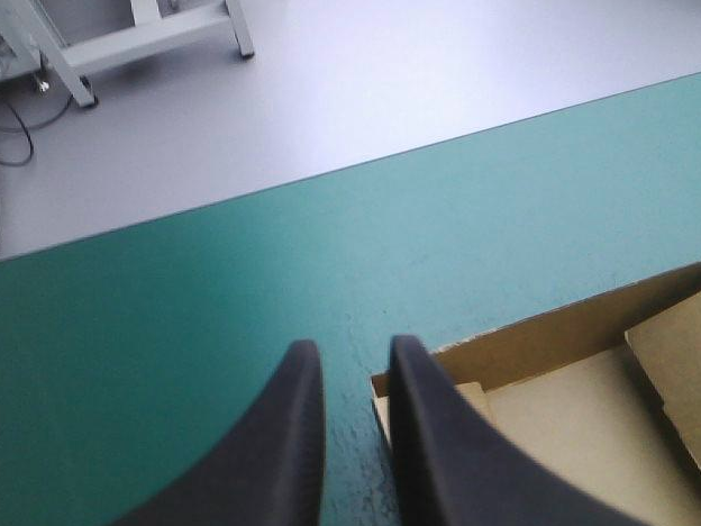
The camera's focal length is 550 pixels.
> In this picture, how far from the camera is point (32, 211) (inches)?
about 65.7 inches
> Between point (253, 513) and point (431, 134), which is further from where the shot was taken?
point (431, 134)
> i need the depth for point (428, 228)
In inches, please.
about 23.2 inches
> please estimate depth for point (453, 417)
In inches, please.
about 3.3 inches
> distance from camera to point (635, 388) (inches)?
about 19.3 inches
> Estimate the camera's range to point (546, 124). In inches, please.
about 25.3 inches
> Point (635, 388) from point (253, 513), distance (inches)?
about 19.8 inches
